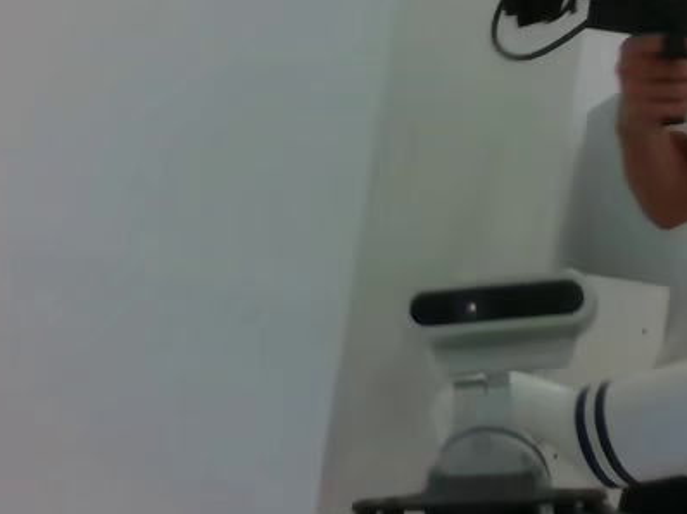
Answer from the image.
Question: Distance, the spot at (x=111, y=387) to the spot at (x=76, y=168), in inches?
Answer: 7.1

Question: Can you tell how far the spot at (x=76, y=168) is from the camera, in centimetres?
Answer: 86.2

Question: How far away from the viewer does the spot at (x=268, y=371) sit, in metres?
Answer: 0.862

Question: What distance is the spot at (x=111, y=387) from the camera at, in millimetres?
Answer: 852

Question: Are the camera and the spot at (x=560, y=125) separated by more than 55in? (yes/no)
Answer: yes

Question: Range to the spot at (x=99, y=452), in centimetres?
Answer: 84.8

